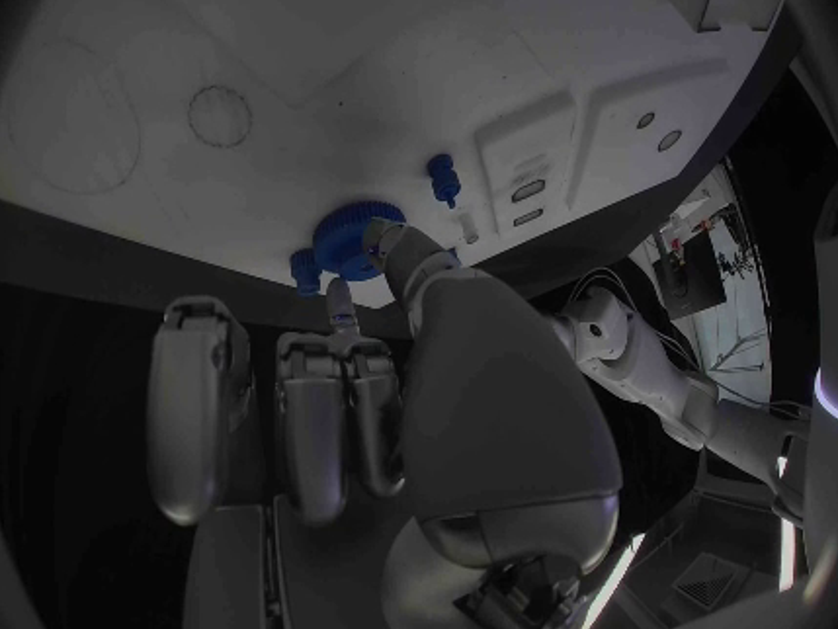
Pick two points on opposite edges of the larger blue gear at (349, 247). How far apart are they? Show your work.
Actual span ≈ 4.7 cm
Opposite edges: (336, 275), (372, 201)
Span in pixels = √((372 − 336)² + (275 − 201)²) = 82 px
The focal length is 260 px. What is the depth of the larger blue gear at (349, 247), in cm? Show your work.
Distance from the camera = focal length × actual span ÷ span in pixels = 260 × 4.7 ÷ 82 = 14.9 cm
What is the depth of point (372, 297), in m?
0.29
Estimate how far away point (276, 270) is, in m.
0.17
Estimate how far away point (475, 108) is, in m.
0.10
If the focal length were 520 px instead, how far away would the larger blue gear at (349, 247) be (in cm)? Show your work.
Distance from the camera = focal length × actual span ÷ span in pixels = 520 × 4.7 ÷ 82 = 29.8 cm
